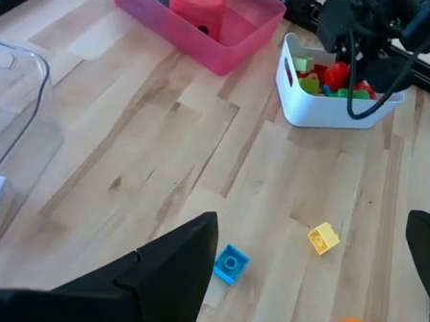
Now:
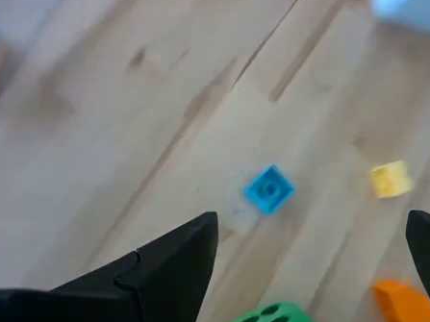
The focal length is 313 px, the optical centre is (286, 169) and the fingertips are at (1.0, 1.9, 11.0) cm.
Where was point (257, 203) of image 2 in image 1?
[222, 277]
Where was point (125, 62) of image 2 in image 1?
[106, 188]
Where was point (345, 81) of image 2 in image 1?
[276, 173]
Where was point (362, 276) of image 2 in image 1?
out of view
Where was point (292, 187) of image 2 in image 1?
[248, 258]
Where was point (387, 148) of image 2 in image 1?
[317, 215]
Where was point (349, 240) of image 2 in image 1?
[303, 294]
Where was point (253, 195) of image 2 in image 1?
[218, 271]
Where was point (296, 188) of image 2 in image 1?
[251, 259]
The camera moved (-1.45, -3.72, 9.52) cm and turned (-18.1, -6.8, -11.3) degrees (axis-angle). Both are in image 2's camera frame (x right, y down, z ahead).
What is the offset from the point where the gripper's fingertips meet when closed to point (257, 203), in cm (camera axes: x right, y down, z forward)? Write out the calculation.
Same point in image 1: (222, 277)
Lens distortion: small
Without the rotation = (222, 277) rotated by (18.1, 6.8, 11.3) degrees = (253, 164)
Parallax in y = 164 - 203 = -39 px
Pixels from centre = 164 - 169 = -5 px
Depth = (focal length × move down - pixels from centre × move ahead) / parallax = (313 × (-3.72) - (-5) × 9.52) / (-39) = (-1164.36 - (-47.6)) / (-39) = -1116.76 / (-39) = 28.6 cm
Right of the camera = (x - centre x) × depth / focal length = (257 - 286) × 28.6 / 313 = -2.6 cm
Down from the camera = (y - centre y) × depth / focal length = (203 - 169) × 28.6 / 313 = 3.1 cm
From the fingertips = (right, down, depth) - fingertips = (-2.6, 3.1, 28.6) - (1.0, 1.9, 11.0) = (-3.6, 1.2, 17.6) cm
Between the fingers? no
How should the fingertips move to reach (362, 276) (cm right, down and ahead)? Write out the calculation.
Same point in image 1: out of view, so can't triangulate
Depth ≈ 31.3 cm
Right of the camera = (x - centre x) × depth / focal length = (362 - 286) × 31.3 / 313 = 7.6 cm
Down from the camera = (y - centre y) × depth / focal length = (276 - 169) × 31.3 / 313 = 10.7 cm
From the fingertips = (right, down, depth) - fingertips = (7.6, 10.7, 31.3) - (1.0, 1.9, 11.0) = (6.6, 8.8, 20.3) cm
Between the fingers? no
